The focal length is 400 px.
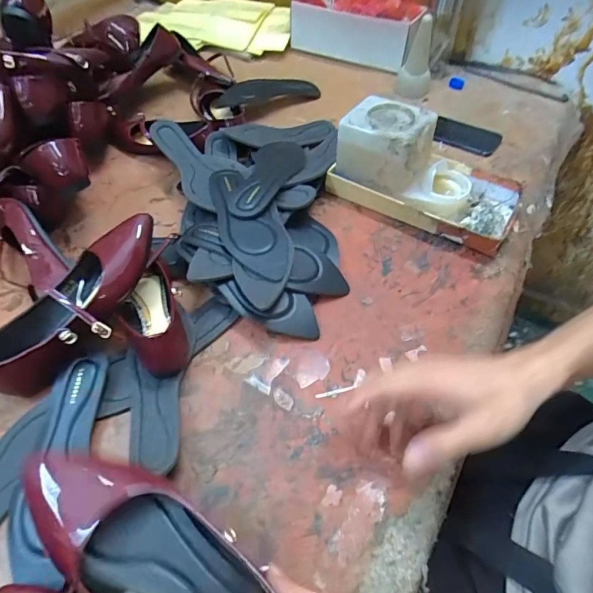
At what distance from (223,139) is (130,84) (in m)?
0.30

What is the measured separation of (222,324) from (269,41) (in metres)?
0.84

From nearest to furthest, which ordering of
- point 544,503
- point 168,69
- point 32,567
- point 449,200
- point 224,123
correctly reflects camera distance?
point 32,567
point 544,503
point 449,200
point 224,123
point 168,69

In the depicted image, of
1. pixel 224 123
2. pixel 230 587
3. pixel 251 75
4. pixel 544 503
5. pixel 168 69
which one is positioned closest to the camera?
pixel 230 587

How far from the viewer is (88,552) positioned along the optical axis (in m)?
0.29

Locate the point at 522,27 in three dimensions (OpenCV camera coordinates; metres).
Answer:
(0.470, -0.560, 0.834)

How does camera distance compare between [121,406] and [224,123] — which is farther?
[224,123]

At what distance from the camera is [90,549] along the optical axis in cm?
29.3

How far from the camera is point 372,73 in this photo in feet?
2.94

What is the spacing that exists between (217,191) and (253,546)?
1.445 feet

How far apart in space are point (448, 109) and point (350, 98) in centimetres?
22.2

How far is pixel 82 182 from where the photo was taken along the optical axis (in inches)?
22.00

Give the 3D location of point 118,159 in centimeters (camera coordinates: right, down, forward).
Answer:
(-32.0, -24.7, 72.1)

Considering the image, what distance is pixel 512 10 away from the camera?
83.0cm

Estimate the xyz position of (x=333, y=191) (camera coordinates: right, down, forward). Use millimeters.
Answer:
(61, -172, 658)

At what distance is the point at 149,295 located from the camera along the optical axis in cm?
51.5

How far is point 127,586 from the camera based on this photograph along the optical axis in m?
0.29

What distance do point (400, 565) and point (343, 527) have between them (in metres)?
0.06

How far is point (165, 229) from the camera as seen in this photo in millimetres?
614

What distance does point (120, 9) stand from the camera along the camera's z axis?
1.14 meters

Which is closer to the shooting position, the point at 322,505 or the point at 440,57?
the point at 322,505

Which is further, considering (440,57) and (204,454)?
(440,57)

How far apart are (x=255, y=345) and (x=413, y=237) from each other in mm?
289
